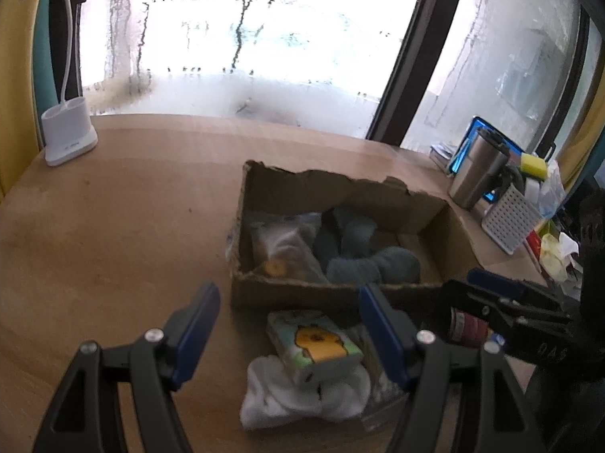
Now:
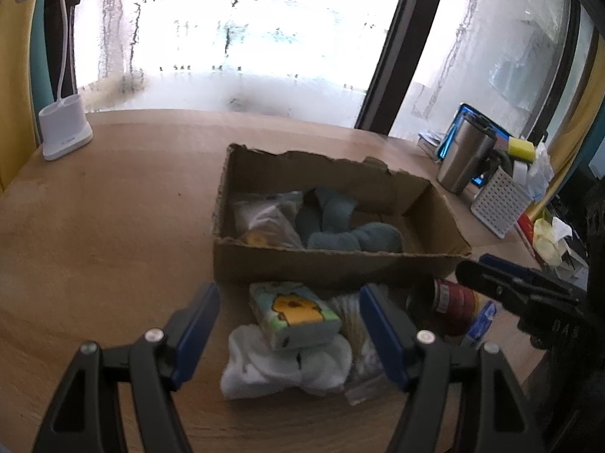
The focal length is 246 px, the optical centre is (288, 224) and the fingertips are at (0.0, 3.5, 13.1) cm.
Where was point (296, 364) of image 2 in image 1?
[316, 396]
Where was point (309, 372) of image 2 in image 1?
[329, 404]
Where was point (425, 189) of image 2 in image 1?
[442, 209]
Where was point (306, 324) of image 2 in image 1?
[329, 360]
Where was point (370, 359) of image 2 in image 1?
[387, 387]
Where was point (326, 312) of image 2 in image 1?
[349, 346]
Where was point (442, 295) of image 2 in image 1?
[457, 323]
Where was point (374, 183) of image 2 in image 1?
[392, 203]
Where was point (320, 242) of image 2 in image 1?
[341, 270]
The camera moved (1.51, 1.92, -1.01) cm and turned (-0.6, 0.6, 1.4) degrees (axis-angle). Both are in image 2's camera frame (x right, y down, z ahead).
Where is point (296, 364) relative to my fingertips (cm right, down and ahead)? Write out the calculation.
Match in image 1: (316, 396)
Lens distortion: too large to triangulate
Depth by eye ~ 14.5 cm
Right of the camera ~ 0.5 cm
Down from the camera ~ 9.4 cm
From the fingertips = (right, down, depth) - fingertips = (0.5, 9.4, 14.5) - (0.0, 3.5, 13.1) = (0.5, 5.9, 1.4) cm
Between the fingers? no
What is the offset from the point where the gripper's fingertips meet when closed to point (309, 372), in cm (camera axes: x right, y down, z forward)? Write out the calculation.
Match in image 1: (329, 404)
Lens distortion: too large to triangulate
Depth by eye ~ 14.3 cm
Right of the camera ~ 1.4 cm
Down from the camera ~ 10.0 cm
From the fingertips = (right, down, depth) - fingertips = (1.4, 10.0, 14.3) - (0.0, 3.5, 13.1) = (1.4, 6.5, 1.2) cm
Between the fingers? no
